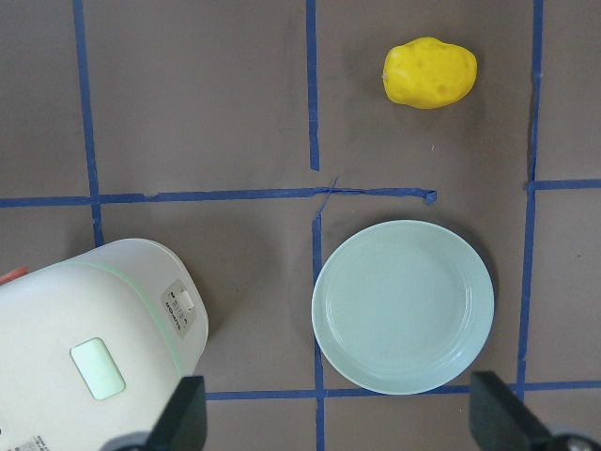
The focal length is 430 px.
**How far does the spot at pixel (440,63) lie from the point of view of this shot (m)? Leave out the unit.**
0.413

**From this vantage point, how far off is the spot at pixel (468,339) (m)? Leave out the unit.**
0.492

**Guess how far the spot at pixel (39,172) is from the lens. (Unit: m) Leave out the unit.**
0.478

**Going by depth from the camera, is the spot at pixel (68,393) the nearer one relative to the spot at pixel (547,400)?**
yep

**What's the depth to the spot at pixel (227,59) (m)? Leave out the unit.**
0.459

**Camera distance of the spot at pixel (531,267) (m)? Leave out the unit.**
0.493

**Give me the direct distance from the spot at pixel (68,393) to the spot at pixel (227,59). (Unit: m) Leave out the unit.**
0.342

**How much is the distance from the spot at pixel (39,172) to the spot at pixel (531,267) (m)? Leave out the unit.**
0.561

